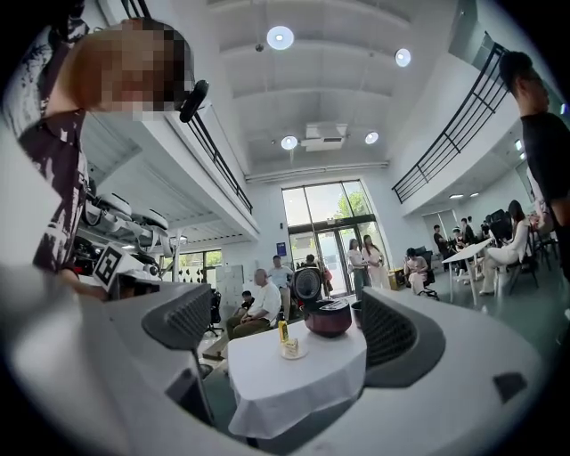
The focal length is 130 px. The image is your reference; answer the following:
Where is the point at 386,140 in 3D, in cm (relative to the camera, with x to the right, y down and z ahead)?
(447.5, -365.1, 449.2)

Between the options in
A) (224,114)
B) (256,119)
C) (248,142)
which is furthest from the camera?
(248,142)

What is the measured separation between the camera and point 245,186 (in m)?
5.031

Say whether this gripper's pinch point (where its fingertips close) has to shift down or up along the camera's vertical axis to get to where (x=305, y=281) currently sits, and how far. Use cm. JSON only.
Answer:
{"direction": "down", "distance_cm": 42.5}

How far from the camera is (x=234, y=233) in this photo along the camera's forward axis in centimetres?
444.2

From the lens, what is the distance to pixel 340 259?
4423 millimetres

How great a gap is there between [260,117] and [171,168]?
150.36 inches

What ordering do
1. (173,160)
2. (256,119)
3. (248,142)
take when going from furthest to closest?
(248,142) → (256,119) → (173,160)

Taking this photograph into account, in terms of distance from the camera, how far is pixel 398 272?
347.3 centimetres

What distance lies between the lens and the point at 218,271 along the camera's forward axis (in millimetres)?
3863

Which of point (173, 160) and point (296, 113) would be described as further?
point (296, 113)

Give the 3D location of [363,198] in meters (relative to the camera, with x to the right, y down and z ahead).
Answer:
(3.392, -1.072, 5.182)

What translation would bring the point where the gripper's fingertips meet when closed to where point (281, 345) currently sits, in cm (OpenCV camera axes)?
(-0.7, 71.2, 56.4)

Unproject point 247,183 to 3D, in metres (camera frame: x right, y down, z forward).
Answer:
(-1.534, -1.634, 5.335)

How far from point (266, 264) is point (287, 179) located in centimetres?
340.5

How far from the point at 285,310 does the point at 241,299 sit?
159.5cm

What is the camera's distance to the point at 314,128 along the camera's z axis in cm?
379.3

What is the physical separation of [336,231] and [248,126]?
15.884 ft

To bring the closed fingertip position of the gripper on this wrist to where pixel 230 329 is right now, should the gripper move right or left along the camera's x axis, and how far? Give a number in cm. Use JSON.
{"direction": "left", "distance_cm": 75.6}

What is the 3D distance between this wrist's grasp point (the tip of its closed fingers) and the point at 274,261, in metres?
3.031

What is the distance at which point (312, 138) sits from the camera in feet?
13.649

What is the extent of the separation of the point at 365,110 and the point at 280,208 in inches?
198.73

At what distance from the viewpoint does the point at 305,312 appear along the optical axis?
2.644ft

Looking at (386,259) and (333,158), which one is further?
(333,158)

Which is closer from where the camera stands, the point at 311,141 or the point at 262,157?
the point at 311,141

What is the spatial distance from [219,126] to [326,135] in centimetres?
315.7

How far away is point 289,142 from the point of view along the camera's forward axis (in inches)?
155.16
